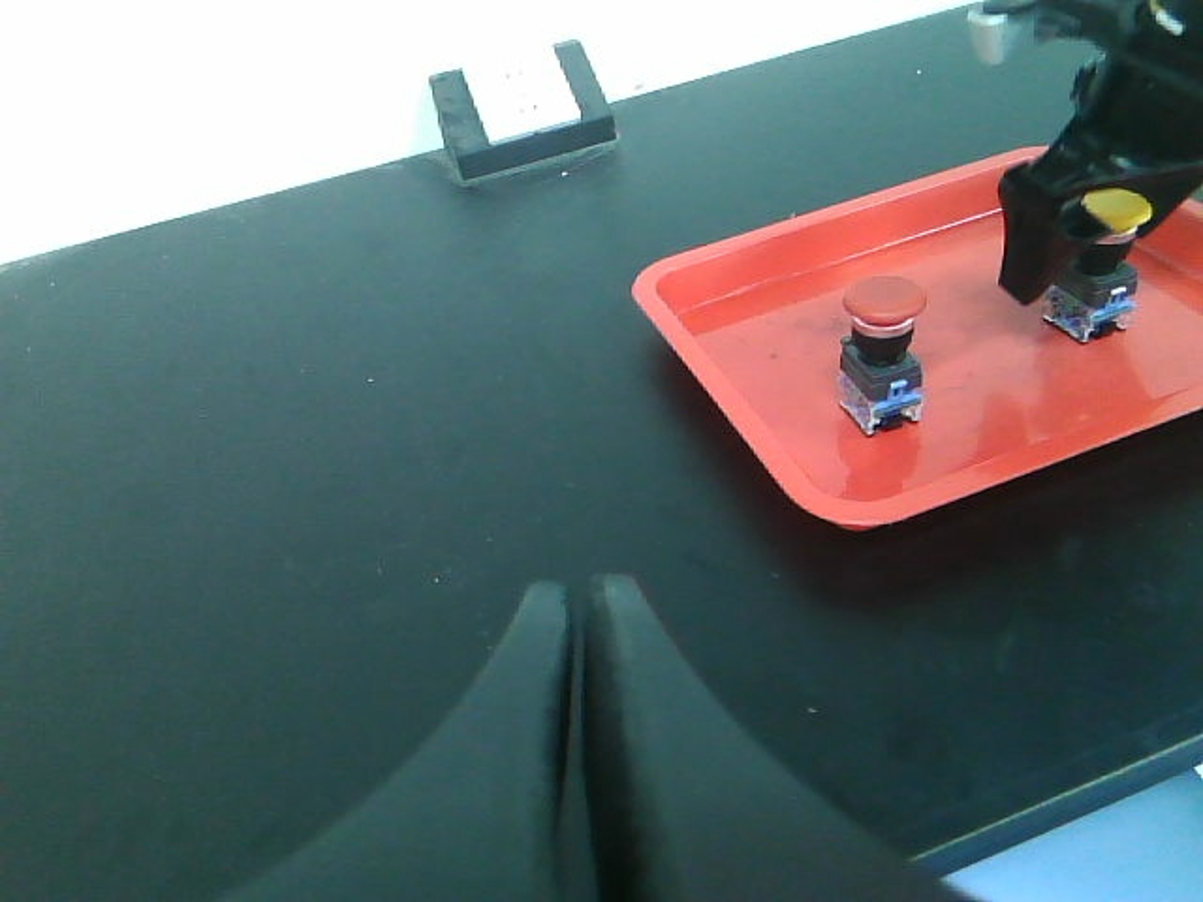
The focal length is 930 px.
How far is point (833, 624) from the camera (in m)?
0.400
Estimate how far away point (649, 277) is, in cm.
58.7
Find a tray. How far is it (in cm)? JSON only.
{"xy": [745, 305], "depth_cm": 59.7}
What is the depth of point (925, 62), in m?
0.870
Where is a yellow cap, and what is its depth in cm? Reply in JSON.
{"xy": [1117, 207], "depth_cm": 47.0}
